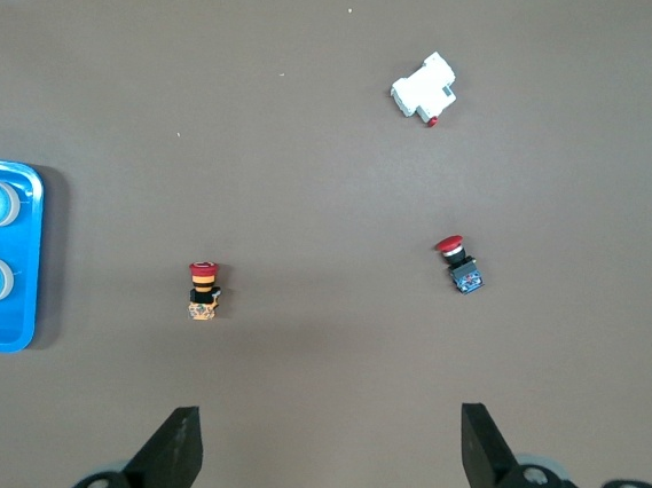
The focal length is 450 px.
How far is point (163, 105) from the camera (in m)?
0.616
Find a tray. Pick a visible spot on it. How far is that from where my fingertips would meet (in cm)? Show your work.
Where the fingertips would meet: pixel (330, 412), depth ≈ 16.4 cm
Tray: pixel (15, 319), depth ≈ 63.5 cm
Ahead = object depth − fingertip depth = 63.5 − 16.4 = 47.1 cm
Right of the fingertips ≈ -48.8 cm
Down from the fingertips ≈ 3.8 cm
Total distance = √(ahead² + right² + down²) = √(47.1² + (-48.8)² + 3.8²) = 67.9 cm
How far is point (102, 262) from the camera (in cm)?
63.5
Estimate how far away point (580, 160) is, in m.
0.633
